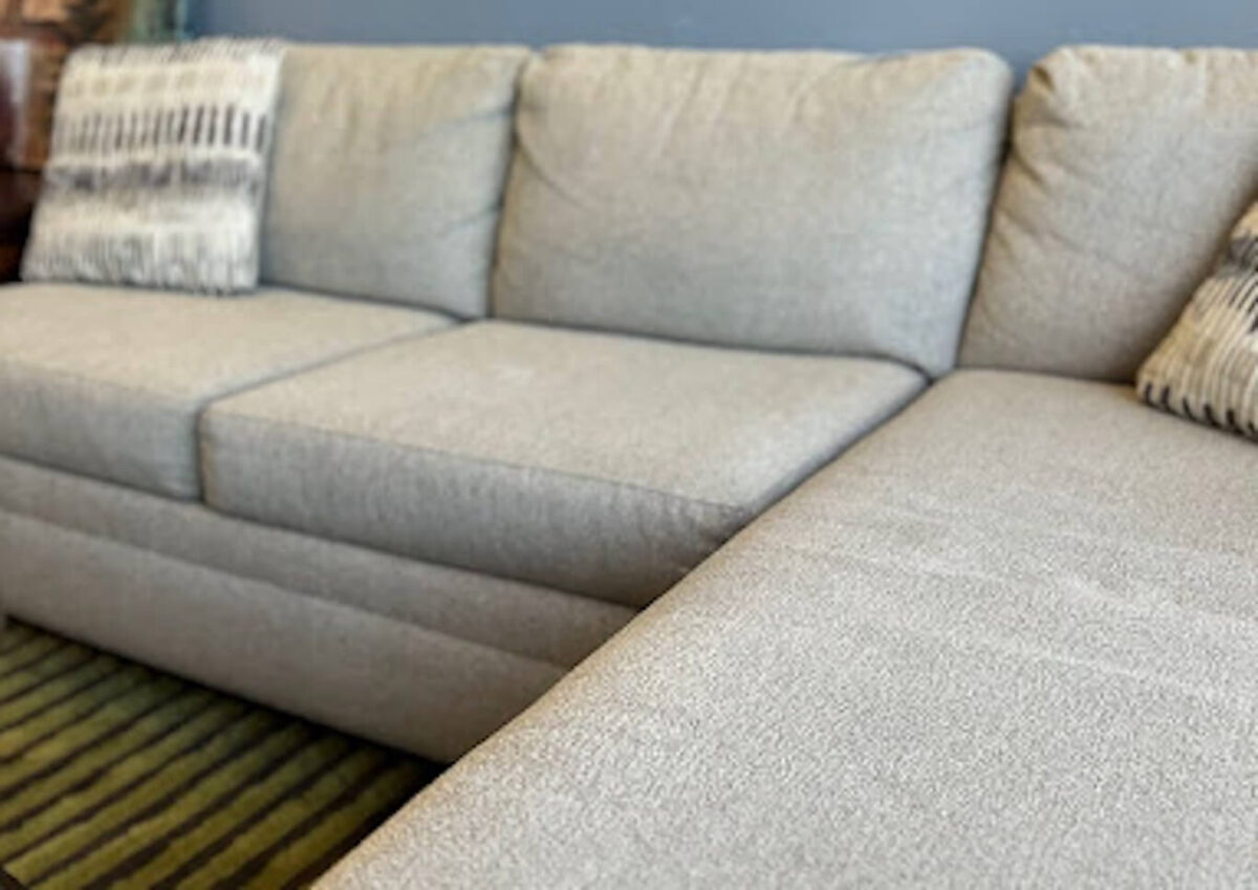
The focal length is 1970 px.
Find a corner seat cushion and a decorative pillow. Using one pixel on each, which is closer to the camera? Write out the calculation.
Corner seat cushion: pixel (540, 448), depth ≈ 212.2 cm
Decorative pillow: pixel (158, 168), depth ≈ 286.7 cm
Depths: 212.2 < 286.7
Closer to the camera: corner seat cushion
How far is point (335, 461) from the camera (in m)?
2.20
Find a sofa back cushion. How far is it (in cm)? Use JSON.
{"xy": [755, 197], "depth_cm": 253.1}
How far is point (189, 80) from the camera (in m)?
2.89
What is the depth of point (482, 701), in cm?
219.8
